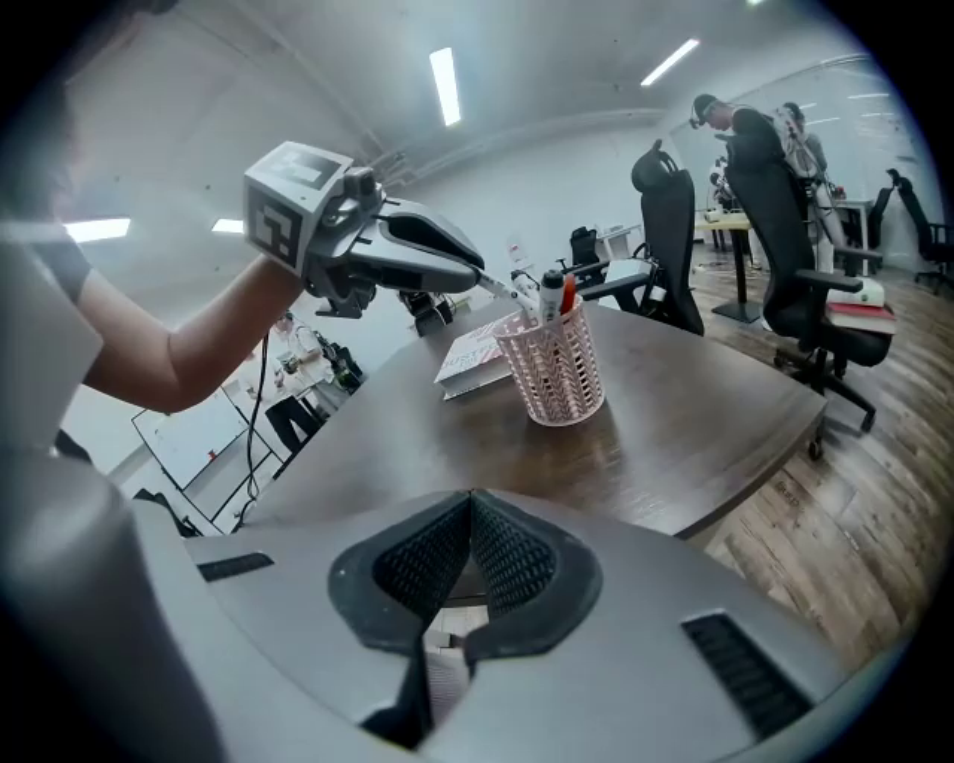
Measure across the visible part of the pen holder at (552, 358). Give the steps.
Physical size ≈ 7.5 cm
Edges: (513, 378), (593, 355)
Size in pixels = √((593 − 513)² + (378 − 355)²) = 83 px
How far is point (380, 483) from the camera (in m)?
0.256
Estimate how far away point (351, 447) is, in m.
0.385
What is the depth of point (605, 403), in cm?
20.6
